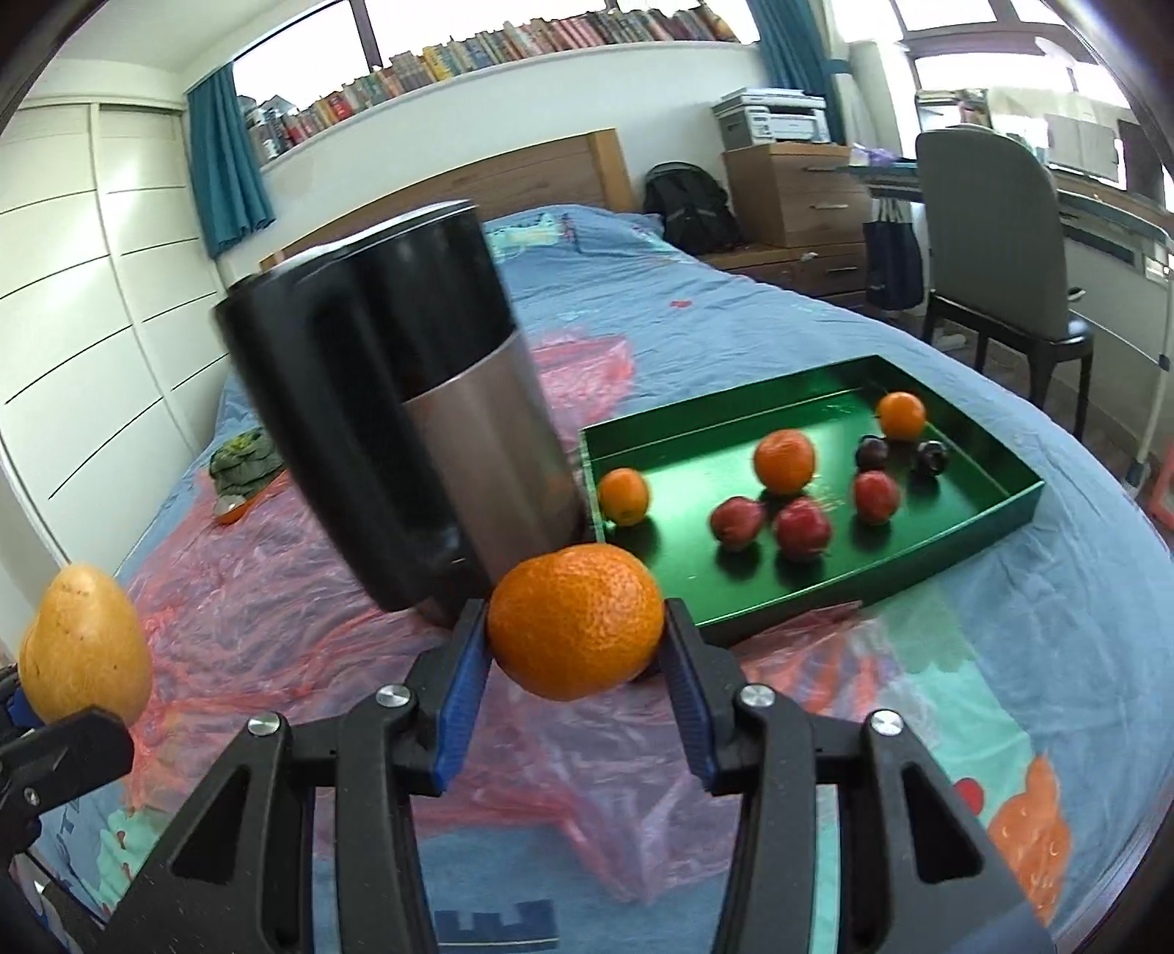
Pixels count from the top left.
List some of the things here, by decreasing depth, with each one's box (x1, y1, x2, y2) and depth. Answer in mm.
- black backpack: [644, 162, 743, 255], 1423 mm
- wooden drawer cabinet: [723, 142, 872, 247], 1255 mm
- dark blue tote bag: [864, 199, 925, 311], 1174 mm
- green tray: [580, 356, 1043, 645], 355 mm
- dark purple grape: [855, 435, 889, 471], 263 mm
- dark purple grape: [914, 440, 949, 477], 240 mm
- black silver electric kettle: [216, 202, 583, 623], 178 mm
- pink plastic bag: [452, 605, 927, 901], 164 mm

